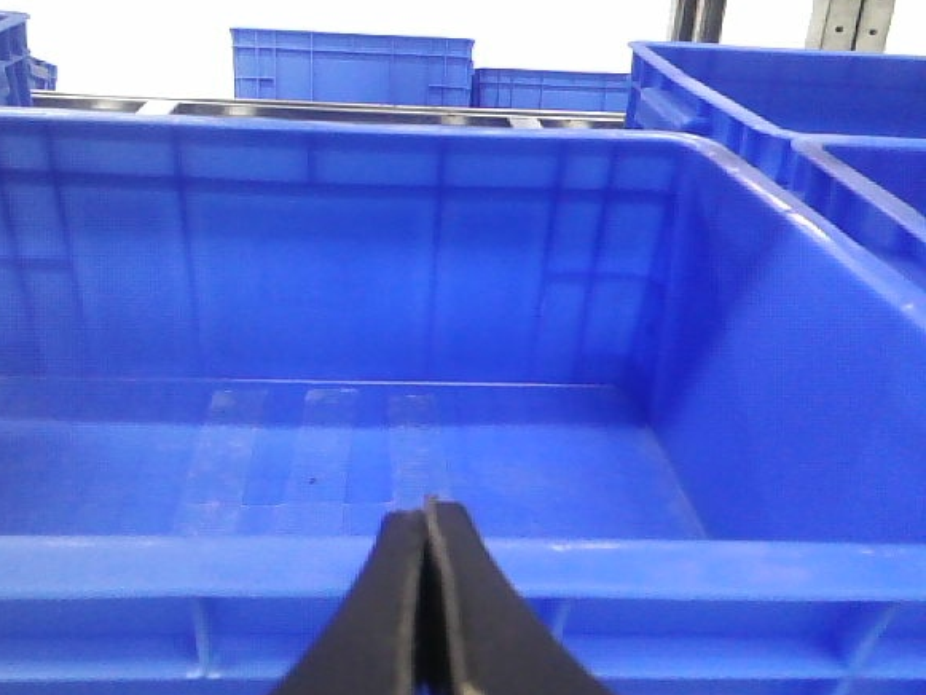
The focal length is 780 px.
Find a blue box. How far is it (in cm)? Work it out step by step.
Pixel: (297, 66)
Edge pixels: (235, 62), (472, 73)
Apparent span = sqrt((472 - 235)^2 + (73 - 62)^2) = 237 px
Actual span ≈ 34.9 cm
Depth = focal length * actual span / apparent span = 780 * 34.9 / 237 = 114.9 cm
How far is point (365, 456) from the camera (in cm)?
41.2
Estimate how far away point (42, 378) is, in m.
0.458
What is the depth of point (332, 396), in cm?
45.8
